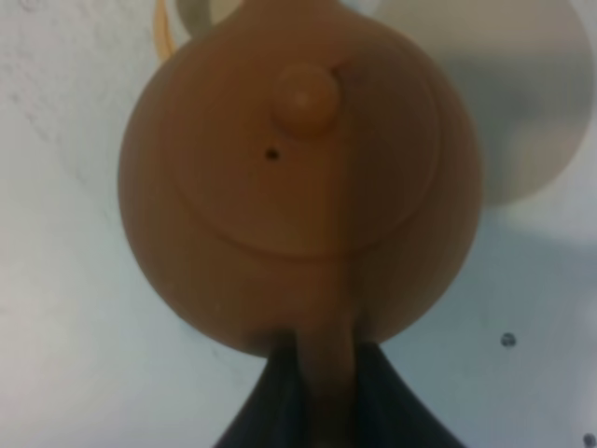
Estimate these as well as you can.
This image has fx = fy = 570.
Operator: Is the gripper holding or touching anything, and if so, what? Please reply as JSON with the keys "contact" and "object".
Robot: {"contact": true, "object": "brown teapot"}
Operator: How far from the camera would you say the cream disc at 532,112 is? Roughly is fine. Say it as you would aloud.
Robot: twenty-six centimetres
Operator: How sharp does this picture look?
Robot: Soft and somewhat blurry
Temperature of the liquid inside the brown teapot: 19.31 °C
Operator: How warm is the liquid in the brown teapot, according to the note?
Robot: 19.31 °C
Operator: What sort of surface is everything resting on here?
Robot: A pale, whitish surface with dark specks
